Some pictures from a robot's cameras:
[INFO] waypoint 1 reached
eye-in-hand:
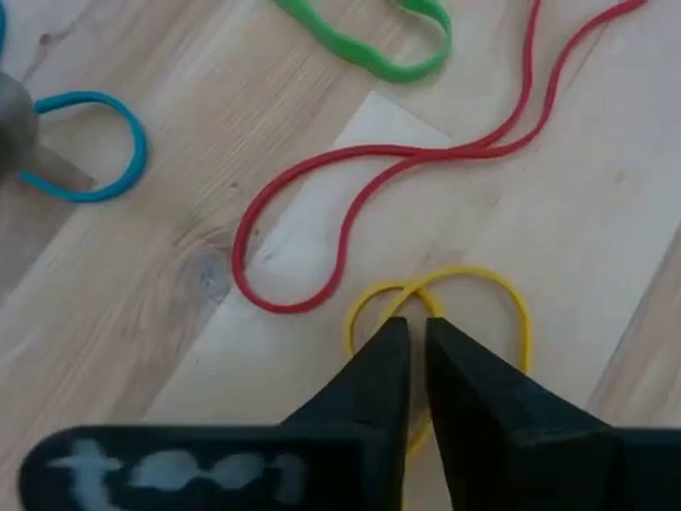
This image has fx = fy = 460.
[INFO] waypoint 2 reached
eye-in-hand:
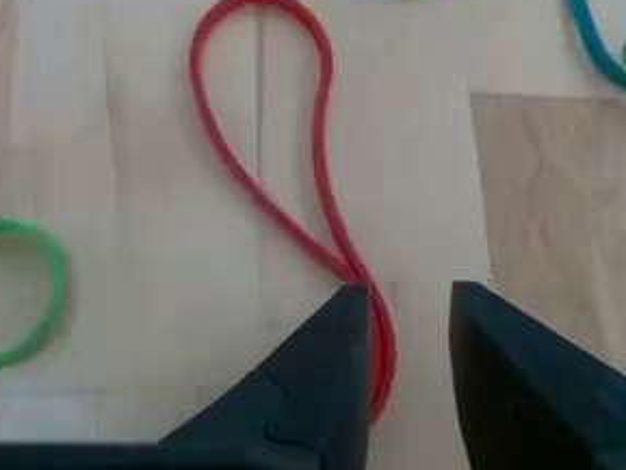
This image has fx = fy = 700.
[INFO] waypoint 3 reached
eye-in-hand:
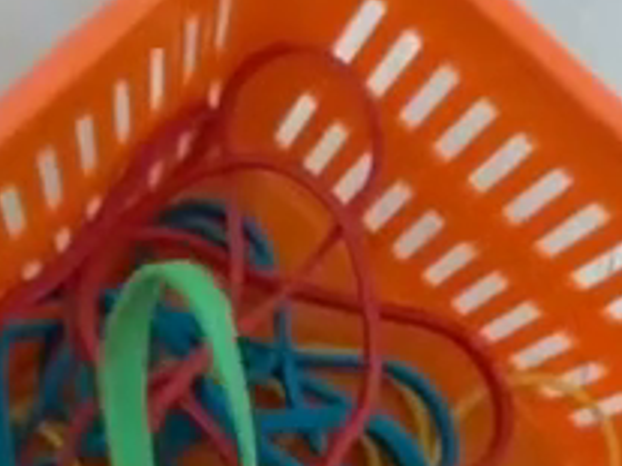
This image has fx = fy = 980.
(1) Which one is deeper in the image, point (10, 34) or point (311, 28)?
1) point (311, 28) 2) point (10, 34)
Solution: 2
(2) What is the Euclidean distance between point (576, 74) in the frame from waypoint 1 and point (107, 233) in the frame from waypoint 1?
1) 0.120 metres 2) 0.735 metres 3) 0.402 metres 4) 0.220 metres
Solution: 1
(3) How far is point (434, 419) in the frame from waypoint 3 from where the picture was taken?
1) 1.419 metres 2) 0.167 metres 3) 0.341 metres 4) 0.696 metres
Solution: 2
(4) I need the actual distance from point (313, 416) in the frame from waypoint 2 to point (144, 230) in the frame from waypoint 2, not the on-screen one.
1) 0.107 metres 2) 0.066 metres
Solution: 2
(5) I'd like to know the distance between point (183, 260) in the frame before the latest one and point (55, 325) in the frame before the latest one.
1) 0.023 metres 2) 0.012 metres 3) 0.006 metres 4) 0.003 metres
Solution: 1
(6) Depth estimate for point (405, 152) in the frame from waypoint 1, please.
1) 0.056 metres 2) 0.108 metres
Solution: 2
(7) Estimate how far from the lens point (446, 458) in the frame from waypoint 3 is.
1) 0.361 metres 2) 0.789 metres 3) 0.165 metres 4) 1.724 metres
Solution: 3
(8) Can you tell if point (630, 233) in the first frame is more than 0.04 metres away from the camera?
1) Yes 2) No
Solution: 1
